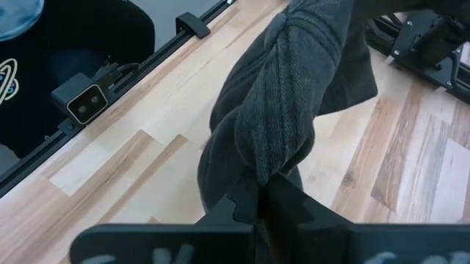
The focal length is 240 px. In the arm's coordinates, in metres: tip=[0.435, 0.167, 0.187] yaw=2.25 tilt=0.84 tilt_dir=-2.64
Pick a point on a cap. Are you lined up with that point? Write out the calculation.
Cap: pixel (283, 110)
Where the gripper would land if it went straight down: (258, 173)
Gap right in the picture ≈ 0.004 m
Gap up in the picture ≈ 0.020 m
Picture right, in the arm's axes = (cos(yaw), sin(yaw)) = (cos(2.25), sin(2.25)) = (-0.628, 0.778)
Picture up, in the arm's axes = (-sin(yaw), cos(yaw)) = (-0.778, -0.628)
Move = gap right × picture right + gap up × picture up = 0.004 × (-0.628, 0.778) + 0.020 × (-0.778, -0.628) = (-0.018, -0.009) m
Goal = tip + move = (0.435, 0.167) + (-0.018, -0.009) = (0.417, 0.158) m
Length of the move = √((-0.018)² + (-0.009)²) = 0.02012 m
Lined up (within 0.02 m)? 0.02012 ≥ 0.02, so no
